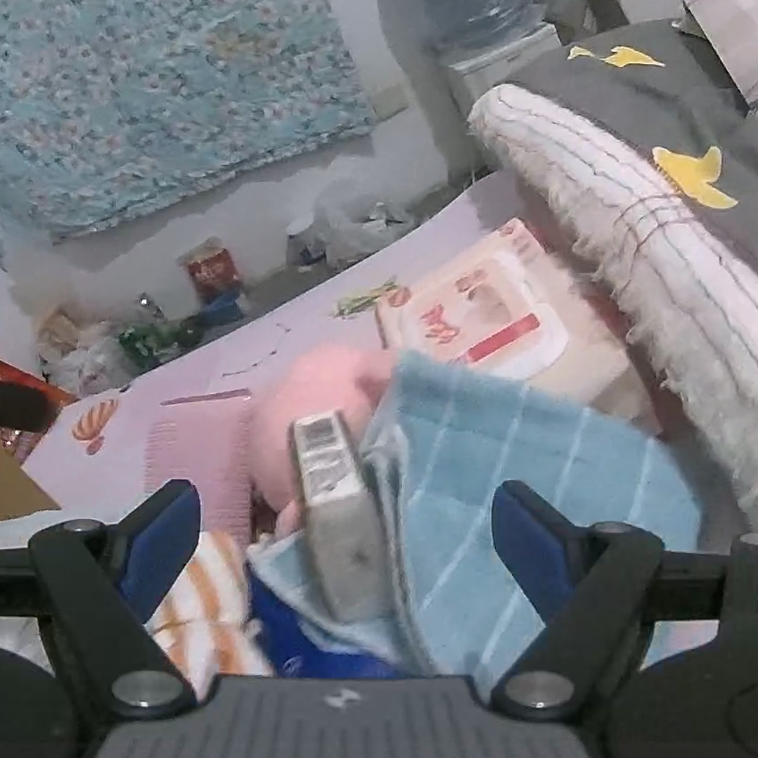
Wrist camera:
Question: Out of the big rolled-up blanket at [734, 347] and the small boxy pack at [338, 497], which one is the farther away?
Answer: small boxy pack

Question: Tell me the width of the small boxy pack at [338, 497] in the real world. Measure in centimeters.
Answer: 2.5

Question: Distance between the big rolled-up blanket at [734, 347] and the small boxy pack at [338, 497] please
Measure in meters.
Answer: 0.134

